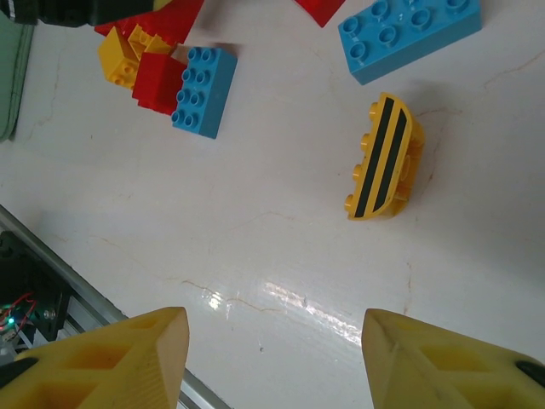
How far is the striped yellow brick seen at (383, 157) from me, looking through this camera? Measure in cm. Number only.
15.7

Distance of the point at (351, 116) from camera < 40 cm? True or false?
true

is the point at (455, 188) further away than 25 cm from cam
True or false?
false

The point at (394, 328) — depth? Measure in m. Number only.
0.077

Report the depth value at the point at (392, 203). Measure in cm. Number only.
16.5

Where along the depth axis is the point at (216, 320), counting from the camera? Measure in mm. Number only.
251

